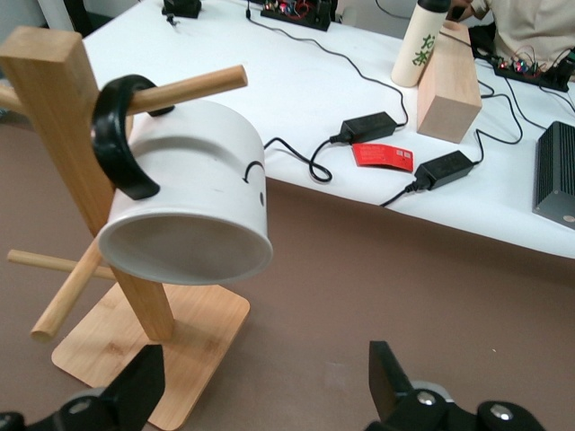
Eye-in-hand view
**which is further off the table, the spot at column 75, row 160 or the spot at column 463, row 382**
The spot at column 75, row 160.

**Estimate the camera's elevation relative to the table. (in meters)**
0.413 metres.

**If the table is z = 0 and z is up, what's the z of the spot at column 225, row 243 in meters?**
0.230 metres.

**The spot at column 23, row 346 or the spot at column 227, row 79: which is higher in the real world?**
The spot at column 227, row 79.

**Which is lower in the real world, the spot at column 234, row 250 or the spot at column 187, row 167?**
The spot at column 234, row 250.

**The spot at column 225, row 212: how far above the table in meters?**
0.280 metres.

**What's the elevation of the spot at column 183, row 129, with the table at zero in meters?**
0.289 metres.

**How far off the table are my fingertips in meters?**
0.247 metres.

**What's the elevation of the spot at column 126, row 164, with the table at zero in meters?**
0.300 metres.

